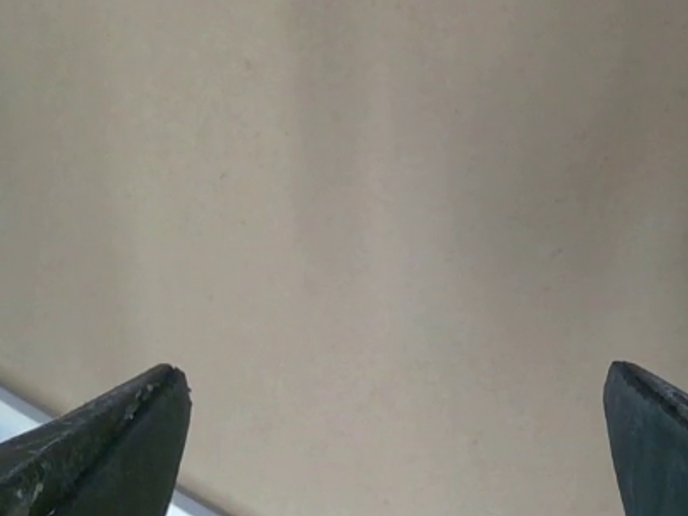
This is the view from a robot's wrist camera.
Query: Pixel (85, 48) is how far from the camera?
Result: I'd say 31.0 centimetres.
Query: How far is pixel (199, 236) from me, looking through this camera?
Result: Around 30.0 centimetres.
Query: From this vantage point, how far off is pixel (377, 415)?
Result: Roughly 27.1 centimetres from the viewpoint.
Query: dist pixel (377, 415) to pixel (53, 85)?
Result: My estimate is 19.7 centimetres.
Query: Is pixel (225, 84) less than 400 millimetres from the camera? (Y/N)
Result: Y
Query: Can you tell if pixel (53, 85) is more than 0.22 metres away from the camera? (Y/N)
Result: Y
